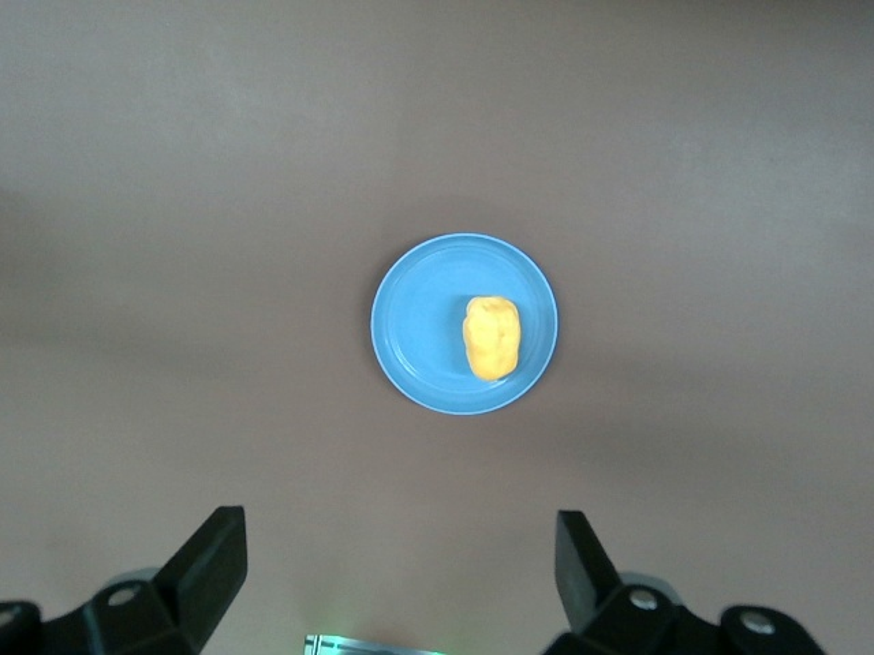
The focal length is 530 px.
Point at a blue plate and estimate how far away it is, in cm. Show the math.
Pixel: (426, 292)
Edges: (372, 324), (557, 324)
Apparent size = 557 - 372 = 185 px
Physical size: about 19.8 cm
Depth = focal length * physical size / apparent size = 530 * 19.8 / 185 = 56.7 cm
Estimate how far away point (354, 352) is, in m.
0.591
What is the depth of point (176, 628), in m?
0.110
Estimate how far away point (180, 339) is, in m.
0.590
